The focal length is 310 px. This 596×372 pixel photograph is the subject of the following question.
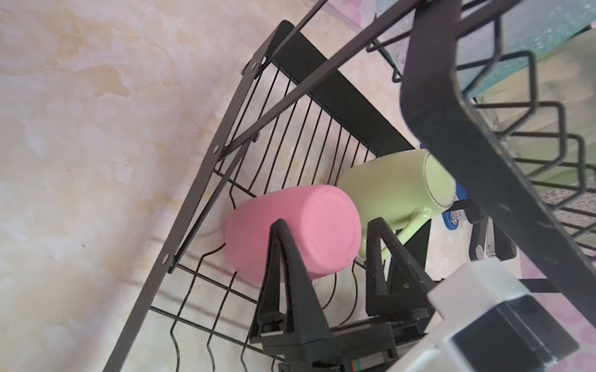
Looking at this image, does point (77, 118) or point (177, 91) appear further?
point (177, 91)

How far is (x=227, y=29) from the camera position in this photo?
1.213 feet

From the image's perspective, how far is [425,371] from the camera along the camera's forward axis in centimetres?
16.1

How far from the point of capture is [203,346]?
269mm

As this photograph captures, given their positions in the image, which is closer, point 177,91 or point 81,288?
point 81,288

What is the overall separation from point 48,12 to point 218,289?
269 mm

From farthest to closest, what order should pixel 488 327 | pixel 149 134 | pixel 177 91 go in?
pixel 177 91 > pixel 149 134 > pixel 488 327

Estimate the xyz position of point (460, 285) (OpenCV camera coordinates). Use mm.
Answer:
(72, 43, 144)

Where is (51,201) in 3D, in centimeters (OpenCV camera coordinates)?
(-19.3, 1.1, 22.6)

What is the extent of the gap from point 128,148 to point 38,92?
0.247 ft

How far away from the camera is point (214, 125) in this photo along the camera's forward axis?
33.1 centimetres

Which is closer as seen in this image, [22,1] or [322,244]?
[322,244]

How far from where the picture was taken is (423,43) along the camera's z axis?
12.1cm

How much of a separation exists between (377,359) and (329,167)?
264 mm

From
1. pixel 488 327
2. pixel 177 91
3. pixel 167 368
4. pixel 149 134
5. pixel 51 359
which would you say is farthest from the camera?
pixel 177 91

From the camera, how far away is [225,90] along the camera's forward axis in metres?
0.349

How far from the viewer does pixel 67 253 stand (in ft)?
0.734

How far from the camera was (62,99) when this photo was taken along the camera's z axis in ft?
0.814

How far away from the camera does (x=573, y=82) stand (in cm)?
22.1

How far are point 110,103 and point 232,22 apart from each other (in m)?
0.176

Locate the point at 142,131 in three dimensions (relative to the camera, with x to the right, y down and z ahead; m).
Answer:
(-0.146, -0.047, 0.282)

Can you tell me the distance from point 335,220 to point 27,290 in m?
0.230

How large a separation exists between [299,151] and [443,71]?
29.0 cm
